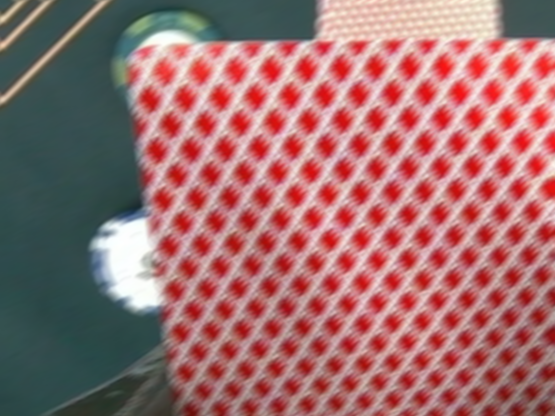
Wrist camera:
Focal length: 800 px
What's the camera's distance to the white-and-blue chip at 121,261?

31 cm

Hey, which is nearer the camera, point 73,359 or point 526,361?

point 526,361

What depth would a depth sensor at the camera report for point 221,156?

10 cm

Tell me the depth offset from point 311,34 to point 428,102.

-20 cm

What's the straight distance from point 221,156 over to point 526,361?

5 cm

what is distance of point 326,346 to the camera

11 cm

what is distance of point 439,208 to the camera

10 cm

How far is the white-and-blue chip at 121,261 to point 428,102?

23 cm

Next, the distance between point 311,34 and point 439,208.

21 cm

